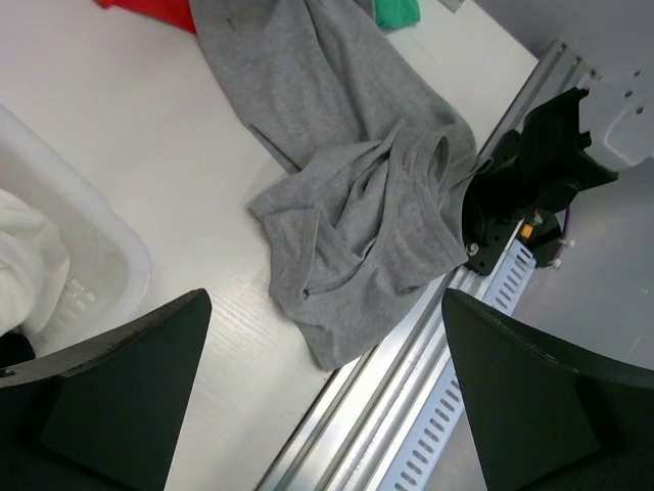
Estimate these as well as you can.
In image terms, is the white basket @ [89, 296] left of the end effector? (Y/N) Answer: Y
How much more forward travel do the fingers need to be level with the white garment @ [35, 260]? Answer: 78 mm
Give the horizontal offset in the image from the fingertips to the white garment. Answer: 191 mm to the left
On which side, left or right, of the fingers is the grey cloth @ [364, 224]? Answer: right
